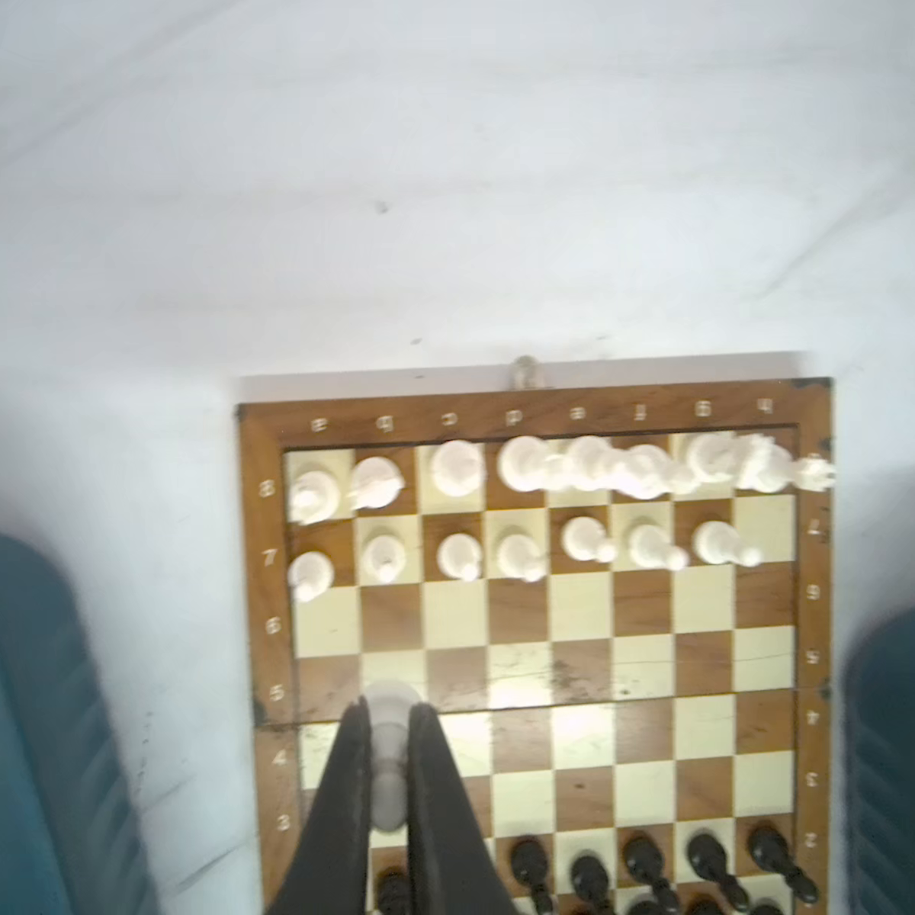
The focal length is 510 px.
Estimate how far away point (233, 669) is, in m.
0.217
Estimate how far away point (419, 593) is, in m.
0.204
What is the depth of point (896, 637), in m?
0.215
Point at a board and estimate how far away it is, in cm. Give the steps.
Pixel: (629, 694)
Edges: (250, 654), (830, 646)
Apparent span = √((830 − 250)² + (654 − 646)²) = 580 px
Physical span ≈ 23.8 cm
Depth = focal length × physical span ÷ apparent span = 510 × 23.8 ÷ 580 = 20.9 cm
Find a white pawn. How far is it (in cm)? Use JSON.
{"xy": [720, 547], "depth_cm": 20.5}
